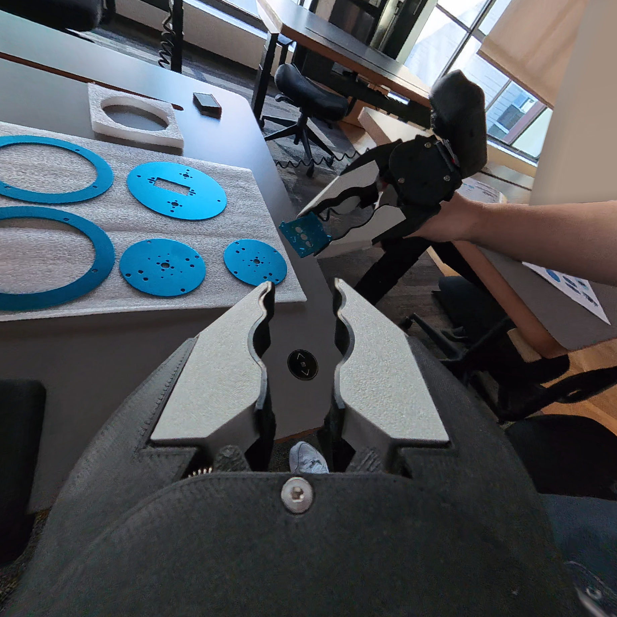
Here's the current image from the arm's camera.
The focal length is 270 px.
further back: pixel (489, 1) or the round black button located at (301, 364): pixel (489, 1)
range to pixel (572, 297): 0.54 m
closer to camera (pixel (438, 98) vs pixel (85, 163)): pixel (438, 98)
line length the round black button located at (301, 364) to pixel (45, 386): 0.21 m
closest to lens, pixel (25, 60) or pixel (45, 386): pixel (45, 386)
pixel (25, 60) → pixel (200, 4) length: 3.04 m
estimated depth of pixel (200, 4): 2.34 m
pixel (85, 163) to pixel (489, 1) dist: 4.96 m
